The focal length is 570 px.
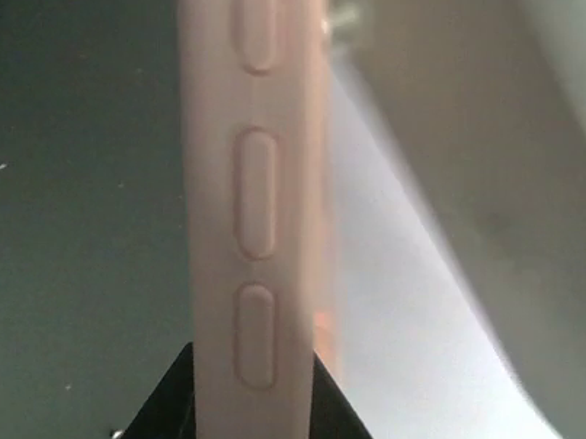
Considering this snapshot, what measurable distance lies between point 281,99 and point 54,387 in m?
0.38

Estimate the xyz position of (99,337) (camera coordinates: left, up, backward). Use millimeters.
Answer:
(140, -85, -410)

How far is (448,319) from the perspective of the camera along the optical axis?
30.19 inches

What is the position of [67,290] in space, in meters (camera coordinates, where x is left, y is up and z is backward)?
(0.145, -0.046, -0.362)

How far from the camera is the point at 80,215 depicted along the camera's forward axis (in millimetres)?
360

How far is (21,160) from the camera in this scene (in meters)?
0.30

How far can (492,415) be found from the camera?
0.77m

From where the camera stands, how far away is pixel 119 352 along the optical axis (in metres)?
0.44

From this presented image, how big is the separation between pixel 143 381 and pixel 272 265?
470 millimetres

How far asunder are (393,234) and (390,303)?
0.10m

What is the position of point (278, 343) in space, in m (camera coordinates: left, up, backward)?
(0.002, -0.013, -0.062)

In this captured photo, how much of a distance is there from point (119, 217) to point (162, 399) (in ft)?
1.16

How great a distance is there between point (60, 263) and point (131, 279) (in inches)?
3.58

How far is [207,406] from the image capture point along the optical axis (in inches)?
2.66

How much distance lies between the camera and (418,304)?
2.529 ft

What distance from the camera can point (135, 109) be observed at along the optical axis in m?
0.40

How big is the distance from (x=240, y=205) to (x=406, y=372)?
77.9 cm

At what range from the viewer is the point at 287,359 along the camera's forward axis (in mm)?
63
